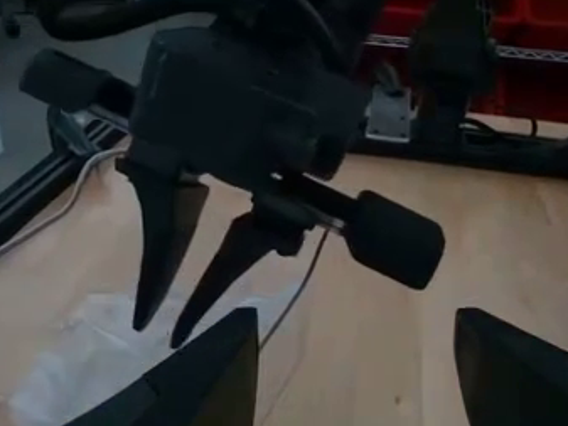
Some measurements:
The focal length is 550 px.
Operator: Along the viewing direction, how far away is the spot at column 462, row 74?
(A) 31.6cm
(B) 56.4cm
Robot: (B)
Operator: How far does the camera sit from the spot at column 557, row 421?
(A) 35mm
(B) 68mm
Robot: (B)
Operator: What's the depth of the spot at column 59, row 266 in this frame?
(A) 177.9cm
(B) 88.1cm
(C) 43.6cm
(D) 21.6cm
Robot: (C)
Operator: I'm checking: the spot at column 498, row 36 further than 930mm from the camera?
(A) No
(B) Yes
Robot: (B)
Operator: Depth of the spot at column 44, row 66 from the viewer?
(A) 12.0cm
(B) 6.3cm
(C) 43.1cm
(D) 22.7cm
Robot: (D)
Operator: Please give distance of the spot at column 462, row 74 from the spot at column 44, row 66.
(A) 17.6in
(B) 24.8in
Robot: (A)
